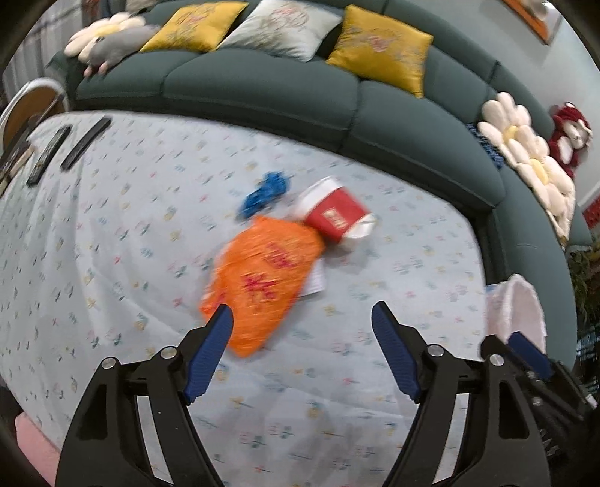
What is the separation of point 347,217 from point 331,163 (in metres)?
0.131

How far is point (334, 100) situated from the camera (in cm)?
63.1

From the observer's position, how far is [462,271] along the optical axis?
1.027 ft

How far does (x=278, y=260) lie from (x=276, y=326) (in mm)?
69

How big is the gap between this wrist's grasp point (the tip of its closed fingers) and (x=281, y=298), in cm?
8.2

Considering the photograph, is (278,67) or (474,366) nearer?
(474,366)

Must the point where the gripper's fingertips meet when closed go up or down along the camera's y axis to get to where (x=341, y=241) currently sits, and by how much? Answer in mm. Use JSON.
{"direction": "up", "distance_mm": 36}

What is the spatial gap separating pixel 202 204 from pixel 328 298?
0.194 metres

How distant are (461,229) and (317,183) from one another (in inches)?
12.10

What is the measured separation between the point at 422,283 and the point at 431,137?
24.51 inches

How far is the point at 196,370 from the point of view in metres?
0.069

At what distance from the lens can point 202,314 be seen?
0.203 meters

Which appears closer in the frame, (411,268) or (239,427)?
(239,427)

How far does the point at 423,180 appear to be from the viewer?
0.736 metres

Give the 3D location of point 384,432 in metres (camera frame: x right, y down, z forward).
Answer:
(0.094, 0.212, 0.180)

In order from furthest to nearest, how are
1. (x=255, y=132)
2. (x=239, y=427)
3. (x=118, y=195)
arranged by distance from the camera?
(x=255, y=132)
(x=118, y=195)
(x=239, y=427)

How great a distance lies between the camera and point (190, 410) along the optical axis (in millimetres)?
160

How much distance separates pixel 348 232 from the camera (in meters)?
0.267

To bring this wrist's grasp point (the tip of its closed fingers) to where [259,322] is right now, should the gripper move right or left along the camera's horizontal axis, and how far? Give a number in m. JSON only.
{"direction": "left", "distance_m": 0.037}

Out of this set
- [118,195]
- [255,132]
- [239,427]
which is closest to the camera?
[239,427]

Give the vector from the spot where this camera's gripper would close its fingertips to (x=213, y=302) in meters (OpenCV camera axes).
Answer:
(-0.083, 0.022, 0.073)

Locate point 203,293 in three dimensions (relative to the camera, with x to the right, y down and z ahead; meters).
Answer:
(-0.103, 0.052, 0.223)

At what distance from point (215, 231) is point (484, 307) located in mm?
430

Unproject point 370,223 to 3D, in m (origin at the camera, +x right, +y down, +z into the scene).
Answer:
(0.084, -0.025, 0.272)

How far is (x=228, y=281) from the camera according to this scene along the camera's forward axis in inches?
8.01

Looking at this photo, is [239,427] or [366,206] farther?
[366,206]

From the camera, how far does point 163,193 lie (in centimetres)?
26.9
